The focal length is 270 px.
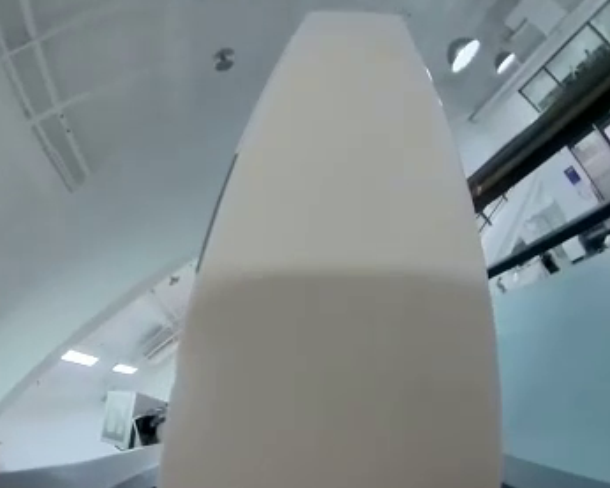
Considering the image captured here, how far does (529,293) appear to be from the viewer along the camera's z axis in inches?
17.99

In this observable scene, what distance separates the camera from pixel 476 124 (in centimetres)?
525.4

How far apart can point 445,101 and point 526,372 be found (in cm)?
569.0

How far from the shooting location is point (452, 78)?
13.870ft

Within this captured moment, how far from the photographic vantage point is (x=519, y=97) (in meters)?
4.48

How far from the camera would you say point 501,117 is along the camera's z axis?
4854 mm

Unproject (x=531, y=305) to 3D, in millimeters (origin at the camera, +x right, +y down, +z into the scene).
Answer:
(444, 99, 415)

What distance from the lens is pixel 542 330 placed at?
0.33 m

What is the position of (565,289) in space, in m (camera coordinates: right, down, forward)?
(0.473, 0.056, 0.363)

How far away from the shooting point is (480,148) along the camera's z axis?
489.5 cm

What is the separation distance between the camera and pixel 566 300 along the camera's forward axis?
33.6 cm
